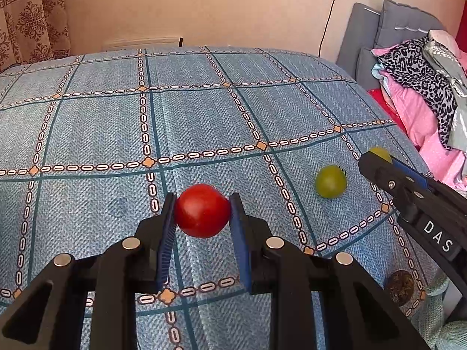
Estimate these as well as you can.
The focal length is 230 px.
- Should the photographer's focus distance for the green fruit at x=331, y=180 be set nearer or farther compared with that for the red tomato at x=202, y=210?
A: nearer
B: farther
- B
- If you stood beside the camera facing the same way as the lens, which side is the blue patterned cloth at x=82, y=145 on, left or right?
A: right
B: left
- B
- If things can only be pushed rightward in the camera's view, which of the green fruit at x=331, y=180 or the red tomato at x=202, y=210 should be pushed to widen the gap between them?
A: the green fruit
B: the red tomato
- A
